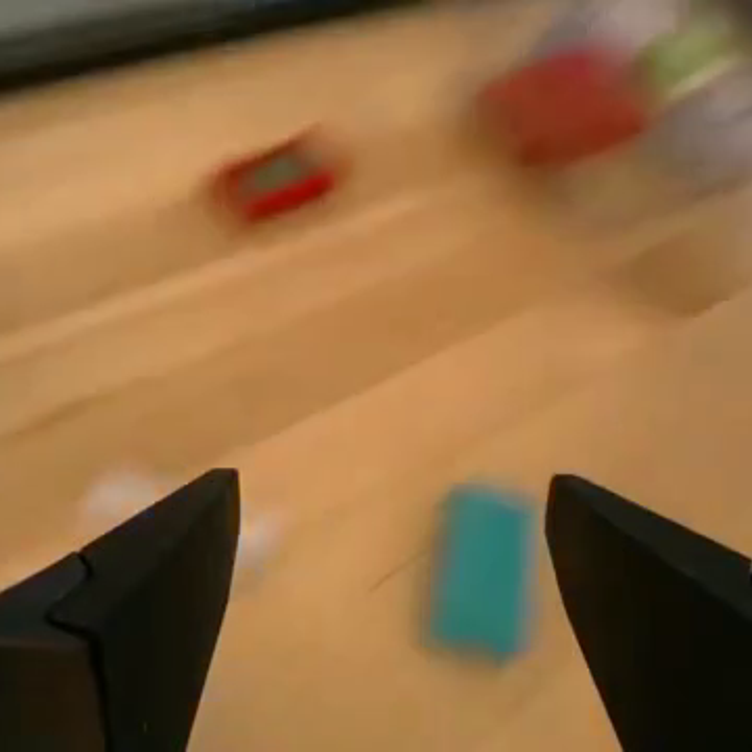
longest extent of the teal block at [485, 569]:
6.5 centimetres
